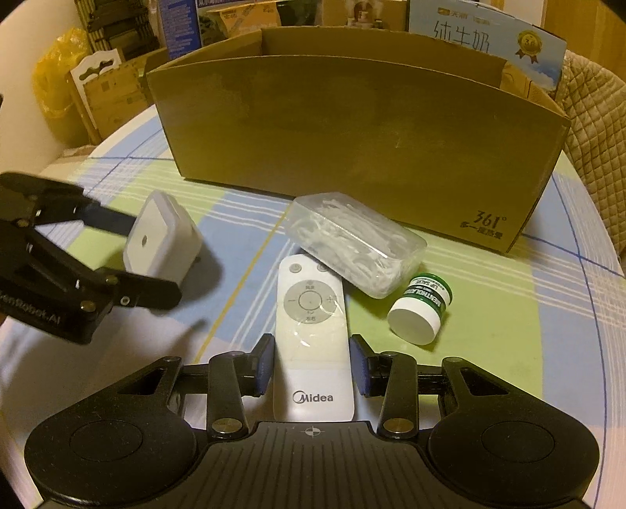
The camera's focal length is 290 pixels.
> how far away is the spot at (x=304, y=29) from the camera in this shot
0.287 meters
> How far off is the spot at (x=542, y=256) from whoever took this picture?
0.208 meters
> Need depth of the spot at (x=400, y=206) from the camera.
0.218 meters
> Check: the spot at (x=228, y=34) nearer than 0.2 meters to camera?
no
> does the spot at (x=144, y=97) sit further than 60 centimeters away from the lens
yes
